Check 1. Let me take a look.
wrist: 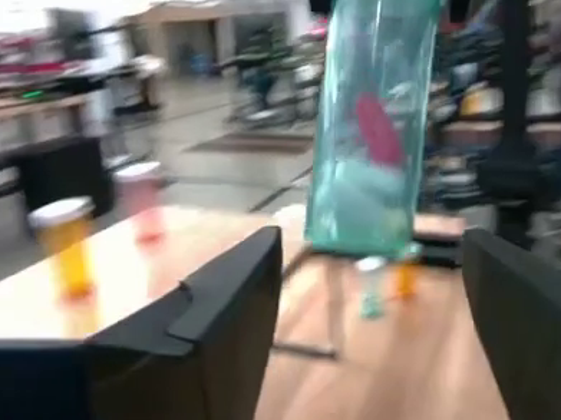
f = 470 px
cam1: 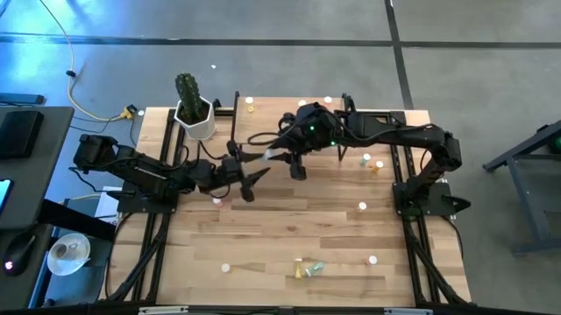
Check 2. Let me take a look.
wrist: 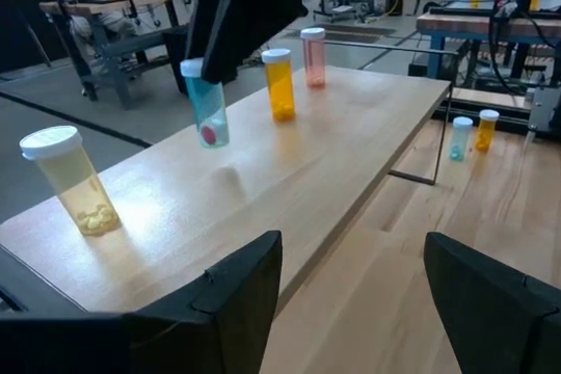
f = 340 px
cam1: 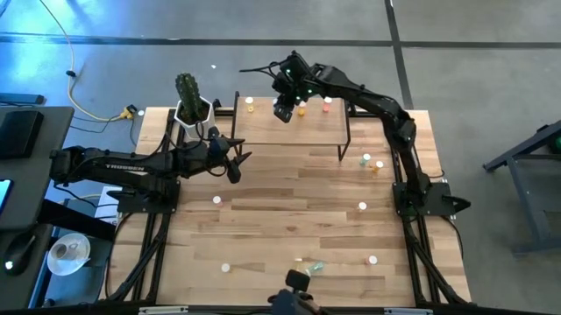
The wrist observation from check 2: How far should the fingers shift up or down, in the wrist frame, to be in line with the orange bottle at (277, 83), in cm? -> Roughly 4.2 centimeters up.
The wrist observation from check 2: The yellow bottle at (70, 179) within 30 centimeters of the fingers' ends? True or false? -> True.
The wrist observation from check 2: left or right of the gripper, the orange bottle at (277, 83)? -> My answer: left.
